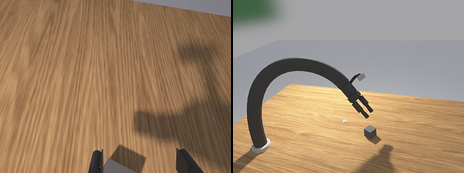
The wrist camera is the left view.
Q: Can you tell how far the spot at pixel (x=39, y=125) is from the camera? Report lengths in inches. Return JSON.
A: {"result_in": 11.3}
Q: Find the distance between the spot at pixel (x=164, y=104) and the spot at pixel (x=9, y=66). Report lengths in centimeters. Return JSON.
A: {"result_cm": 29.6}
